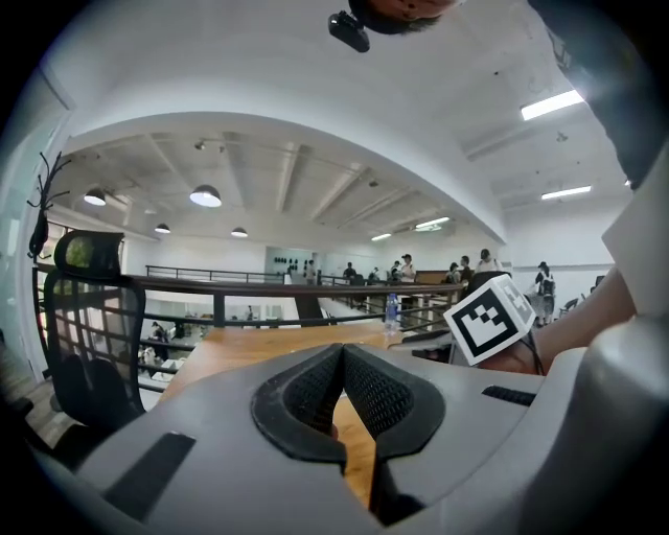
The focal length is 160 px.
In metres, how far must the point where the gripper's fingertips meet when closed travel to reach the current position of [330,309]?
5.39

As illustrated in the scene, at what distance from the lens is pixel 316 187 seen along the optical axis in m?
4.56

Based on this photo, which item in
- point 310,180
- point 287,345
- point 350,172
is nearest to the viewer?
point 287,345

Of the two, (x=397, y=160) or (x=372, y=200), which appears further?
(x=372, y=200)

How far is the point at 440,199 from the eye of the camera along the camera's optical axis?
185.7 centimetres

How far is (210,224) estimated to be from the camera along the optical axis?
4773 mm

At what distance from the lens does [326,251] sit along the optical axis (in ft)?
21.26

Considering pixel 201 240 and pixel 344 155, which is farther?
pixel 201 240

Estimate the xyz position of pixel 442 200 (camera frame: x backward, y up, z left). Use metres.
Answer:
(-1.881, 0.926, -1.450)

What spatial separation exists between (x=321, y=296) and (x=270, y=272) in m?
5.33

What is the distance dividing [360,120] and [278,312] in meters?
5.85

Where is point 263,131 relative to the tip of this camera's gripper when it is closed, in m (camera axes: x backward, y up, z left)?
(-0.850, 1.137, 0.610)

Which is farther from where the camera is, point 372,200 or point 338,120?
point 372,200

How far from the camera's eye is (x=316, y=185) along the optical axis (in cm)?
444.8

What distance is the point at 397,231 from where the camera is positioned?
222.83 inches

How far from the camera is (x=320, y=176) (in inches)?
157.81

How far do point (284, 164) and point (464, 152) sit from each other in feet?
13.62

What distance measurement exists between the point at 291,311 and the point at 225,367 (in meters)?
4.21

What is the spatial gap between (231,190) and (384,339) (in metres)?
5.73

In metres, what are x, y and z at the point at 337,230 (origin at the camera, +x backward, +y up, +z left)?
(-6.458, 1.491, 0.081)

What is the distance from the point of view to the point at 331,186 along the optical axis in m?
4.46

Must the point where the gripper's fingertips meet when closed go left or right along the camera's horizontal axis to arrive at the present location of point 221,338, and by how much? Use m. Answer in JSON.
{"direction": "left", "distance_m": 0.527}

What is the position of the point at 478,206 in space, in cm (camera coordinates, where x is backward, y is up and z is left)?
(-226.6, 111.7, -259.5)

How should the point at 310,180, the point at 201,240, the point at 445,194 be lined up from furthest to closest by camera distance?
1. the point at 201,240
2. the point at 310,180
3. the point at 445,194

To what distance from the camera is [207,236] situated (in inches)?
191.36

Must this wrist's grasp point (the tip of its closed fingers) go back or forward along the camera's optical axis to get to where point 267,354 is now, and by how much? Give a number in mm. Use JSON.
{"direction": "forward", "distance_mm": 401}

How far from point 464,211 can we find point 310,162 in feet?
11.43
